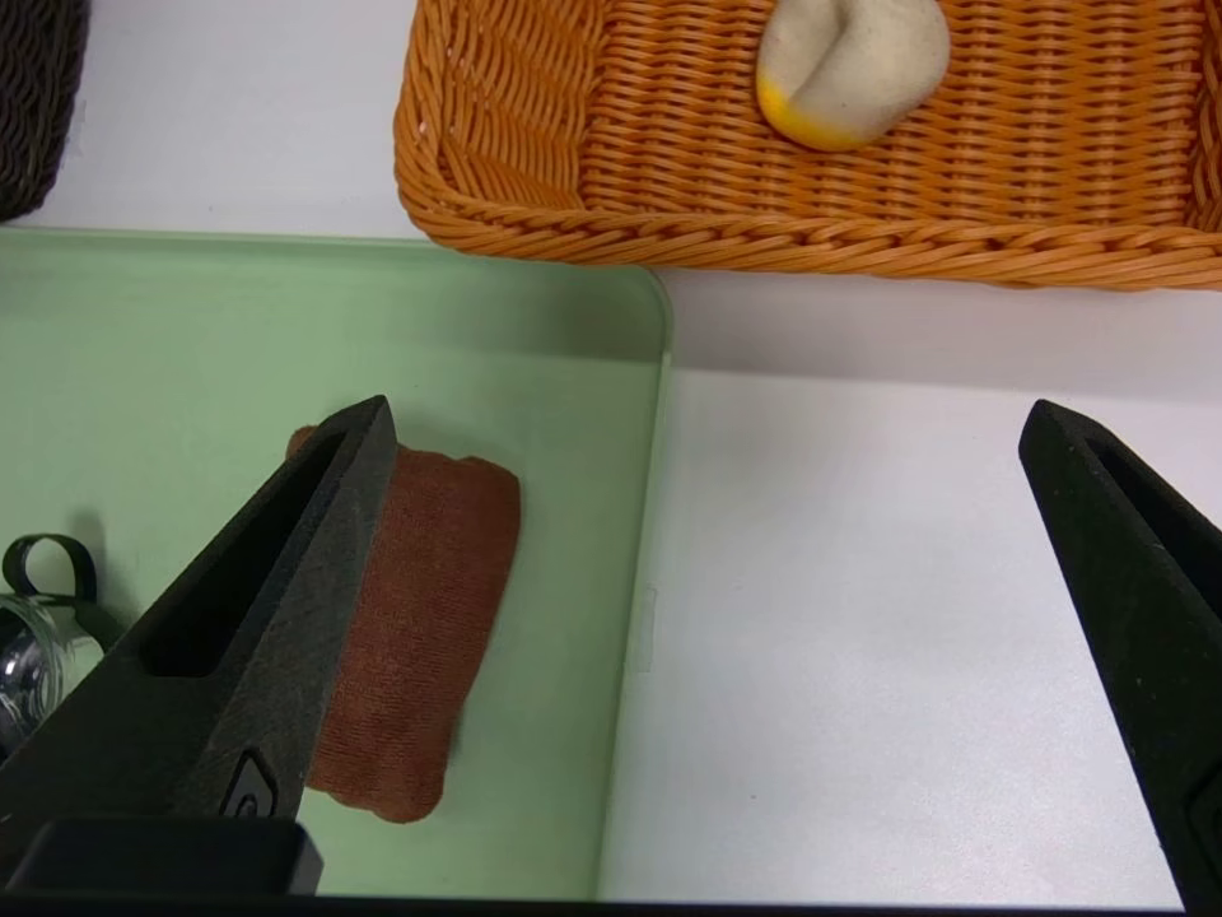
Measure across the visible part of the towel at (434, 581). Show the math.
True size ≈ 12.0 cm
Edges: (370, 812), (470, 456)
Apparent size = √((470 − 370)² + (812 − 456)²) = 370 px
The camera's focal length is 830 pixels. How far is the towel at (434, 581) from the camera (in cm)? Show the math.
Depth = focal length × true size / apparent size = 830 × 12.0 / 370 = 26.9 cm
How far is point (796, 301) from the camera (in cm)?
32.1
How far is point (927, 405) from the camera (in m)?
0.304
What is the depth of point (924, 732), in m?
0.282
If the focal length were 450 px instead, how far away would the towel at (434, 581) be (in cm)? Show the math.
Depth = focal length × true size / apparent size = 450 × 12.0 / 370 = 14.6 cm
